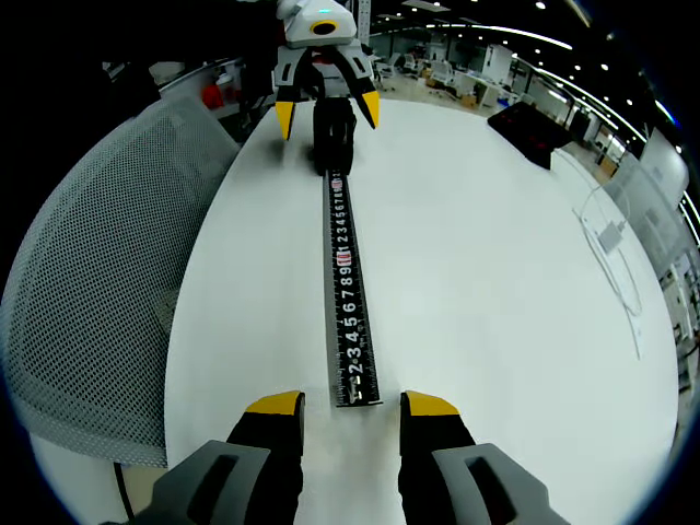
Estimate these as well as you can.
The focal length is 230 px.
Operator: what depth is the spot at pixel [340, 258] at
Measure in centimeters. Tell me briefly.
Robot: The spot at pixel [340, 258] appears at a camera distance of 18.0 centimeters.
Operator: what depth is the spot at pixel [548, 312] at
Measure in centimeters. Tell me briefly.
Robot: The spot at pixel [548, 312] appears at a camera distance of 16.2 centimeters.
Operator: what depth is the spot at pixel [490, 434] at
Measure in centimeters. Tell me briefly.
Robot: The spot at pixel [490, 434] appears at a camera distance of 11.2 centimeters.
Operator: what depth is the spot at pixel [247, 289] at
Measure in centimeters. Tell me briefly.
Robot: The spot at pixel [247, 289] appears at a camera distance of 16.4 centimeters.
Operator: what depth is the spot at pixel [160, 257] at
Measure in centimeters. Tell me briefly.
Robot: The spot at pixel [160, 257] appears at a camera distance of 17.6 centimeters.
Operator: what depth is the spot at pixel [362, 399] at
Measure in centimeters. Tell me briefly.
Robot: The spot at pixel [362, 399] appears at a camera distance of 12.2 centimeters.
